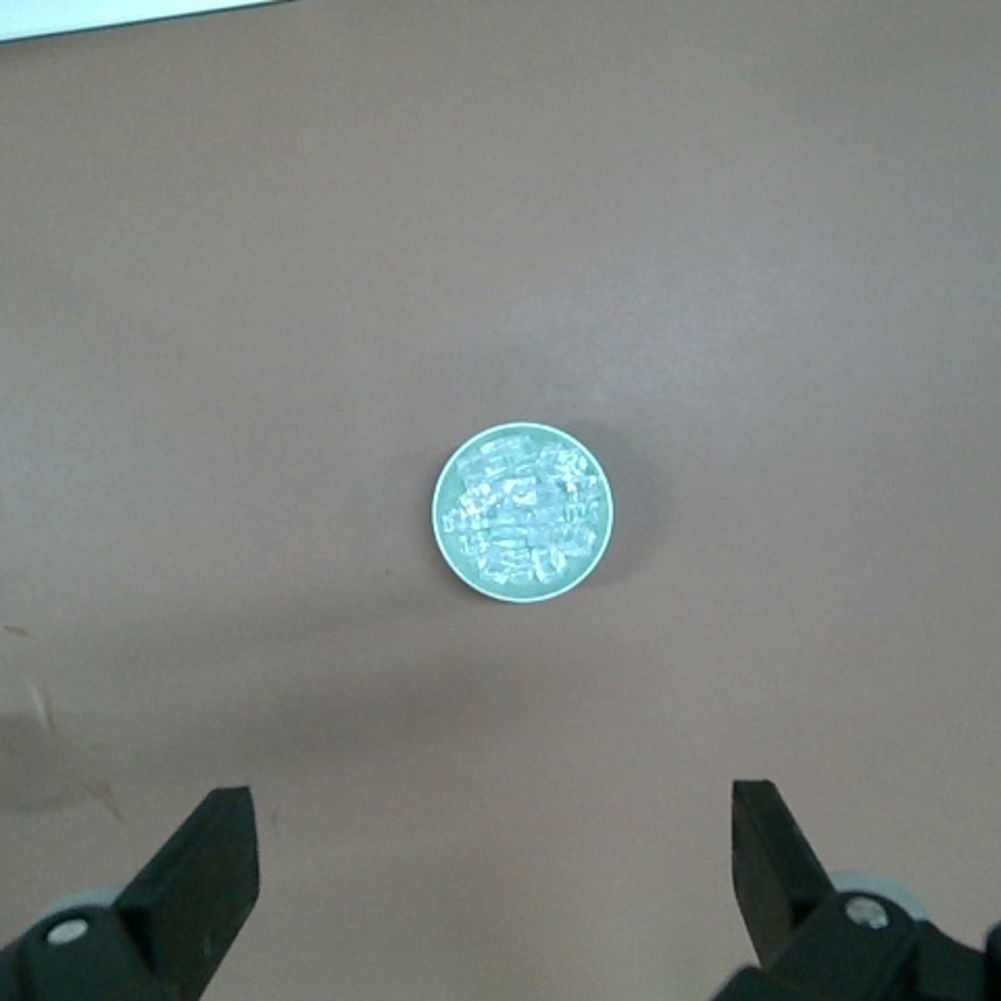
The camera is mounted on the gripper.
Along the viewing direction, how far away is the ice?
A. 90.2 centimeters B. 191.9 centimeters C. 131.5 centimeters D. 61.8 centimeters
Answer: D
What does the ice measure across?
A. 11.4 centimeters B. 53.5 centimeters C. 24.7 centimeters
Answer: A
